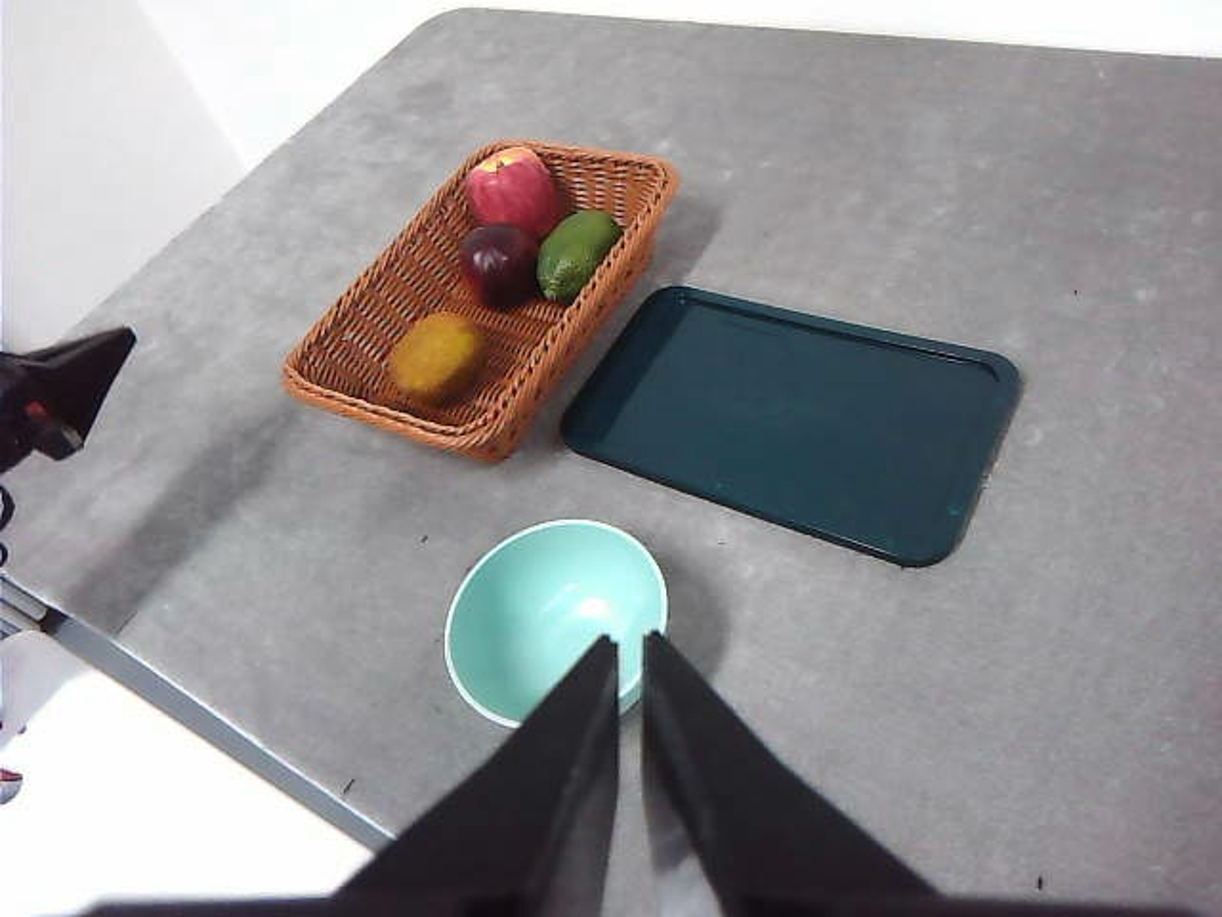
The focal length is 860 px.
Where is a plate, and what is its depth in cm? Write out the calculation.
Position in the image: (793, 419)
Edge pixels: (611, 347), (988, 473)
Apparent span = √((988 − 611)² + (473 − 347)²) = 397 px
True span ≈ 27.0 cm
Depth = focal length × true span / apparent span = 860 × 27.0 / 397 = 58.5 cm
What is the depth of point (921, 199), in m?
0.657
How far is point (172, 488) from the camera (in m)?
0.650
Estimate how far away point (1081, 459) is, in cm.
49.7
